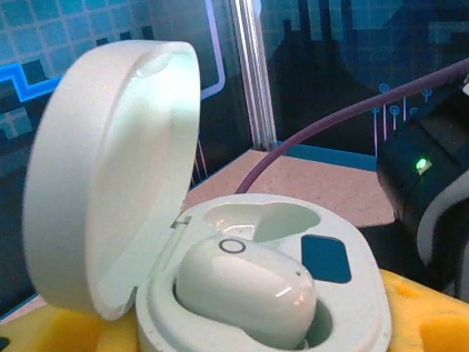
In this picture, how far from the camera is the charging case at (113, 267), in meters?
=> About 0.067 meters from the camera.
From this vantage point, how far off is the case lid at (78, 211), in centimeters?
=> Close to 4.8 centimeters.
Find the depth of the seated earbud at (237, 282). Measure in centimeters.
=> I'd say 5.8 centimeters.
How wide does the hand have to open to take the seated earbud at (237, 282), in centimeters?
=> Around 1.2 centimeters across.
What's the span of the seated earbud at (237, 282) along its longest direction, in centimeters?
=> About 2.0 centimeters.
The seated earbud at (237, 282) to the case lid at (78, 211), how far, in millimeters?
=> They're about 23 millimeters apart.
